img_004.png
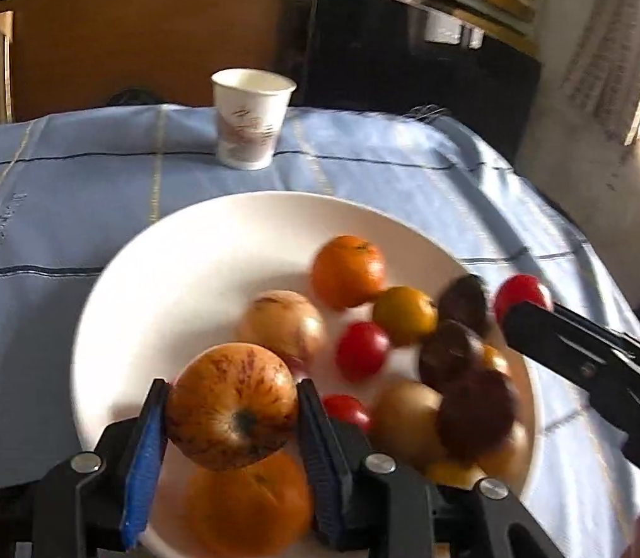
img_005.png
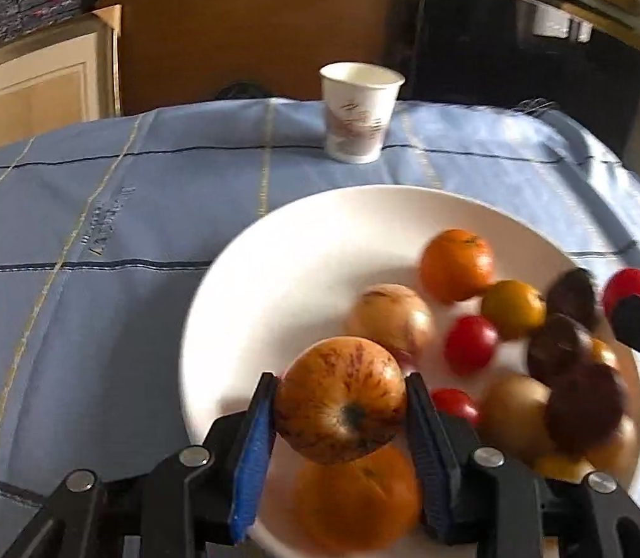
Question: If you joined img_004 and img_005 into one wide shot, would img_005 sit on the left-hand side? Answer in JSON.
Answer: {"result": "yes"}

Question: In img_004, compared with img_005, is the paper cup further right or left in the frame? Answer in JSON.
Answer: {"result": "left"}

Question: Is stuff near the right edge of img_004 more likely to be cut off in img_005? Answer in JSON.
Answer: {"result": "yes"}

